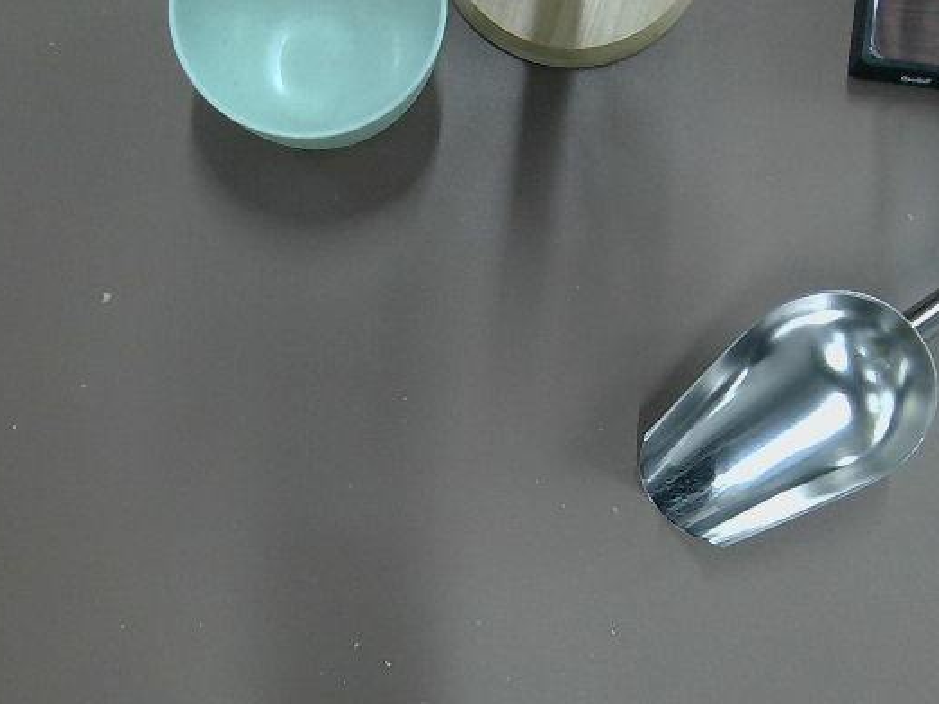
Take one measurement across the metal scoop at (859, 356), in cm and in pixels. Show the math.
Real size ≈ 9.0 cm
Opposite edges: (830, 291), (905, 459)
Apparent size = √((905 - 830)² + (459 - 291)²) = 184 px
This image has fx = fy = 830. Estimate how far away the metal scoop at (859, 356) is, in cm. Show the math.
Depth = focal length · real size / apparent size = 830 · 9.0 / 184 = 40.6 cm
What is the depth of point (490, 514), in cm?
44.1
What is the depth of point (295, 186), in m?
0.454
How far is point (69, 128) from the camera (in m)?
0.456
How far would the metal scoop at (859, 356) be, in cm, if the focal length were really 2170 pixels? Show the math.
Depth = focal length · real size / apparent size = 2170 · 9.0 / 184 = 106.1 cm
